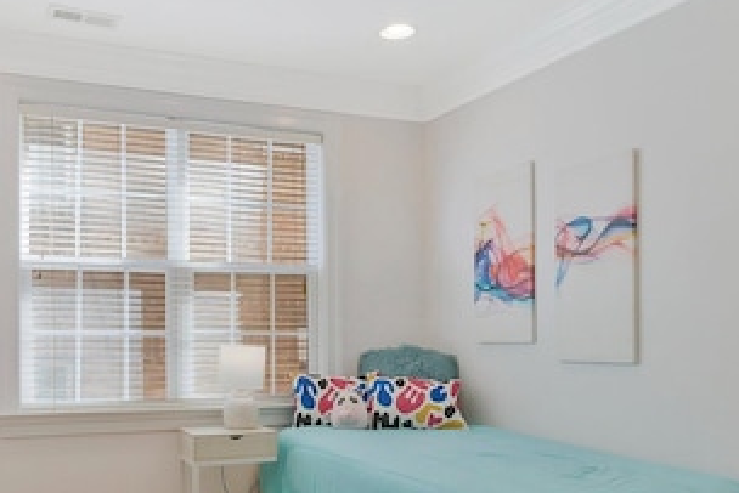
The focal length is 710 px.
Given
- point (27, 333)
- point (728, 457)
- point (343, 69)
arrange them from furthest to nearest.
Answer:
point (343, 69) → point (27, 333) → point (728, 457)

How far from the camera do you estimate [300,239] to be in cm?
403

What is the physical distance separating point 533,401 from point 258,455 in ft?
4.39

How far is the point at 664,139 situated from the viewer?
3038 millimetres

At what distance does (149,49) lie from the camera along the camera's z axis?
3.56m

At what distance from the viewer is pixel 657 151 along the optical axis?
3.06 metres

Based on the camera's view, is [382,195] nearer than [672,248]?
No

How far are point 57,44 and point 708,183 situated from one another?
2846mm

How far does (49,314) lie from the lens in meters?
3.27

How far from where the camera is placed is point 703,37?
2.95 metres

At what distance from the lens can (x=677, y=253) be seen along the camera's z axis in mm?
2929

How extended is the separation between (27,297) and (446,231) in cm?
229

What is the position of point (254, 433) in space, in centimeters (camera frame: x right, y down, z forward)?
(-56, 90, 330)

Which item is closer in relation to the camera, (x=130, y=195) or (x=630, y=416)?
(x=630, y=416)

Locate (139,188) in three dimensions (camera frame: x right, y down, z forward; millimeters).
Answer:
(-1182, -290, 3575)

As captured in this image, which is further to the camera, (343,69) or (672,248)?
(343,69)

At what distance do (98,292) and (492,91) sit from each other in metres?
2.25

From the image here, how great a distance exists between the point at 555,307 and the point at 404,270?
42.2 inches

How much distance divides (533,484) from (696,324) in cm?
95

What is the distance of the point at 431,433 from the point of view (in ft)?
11.2

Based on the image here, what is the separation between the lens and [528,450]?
2987 mm

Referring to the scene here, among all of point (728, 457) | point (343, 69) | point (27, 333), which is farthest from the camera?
point (343, 69)

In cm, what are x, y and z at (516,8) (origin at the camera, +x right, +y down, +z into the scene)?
(60, -100, 342)
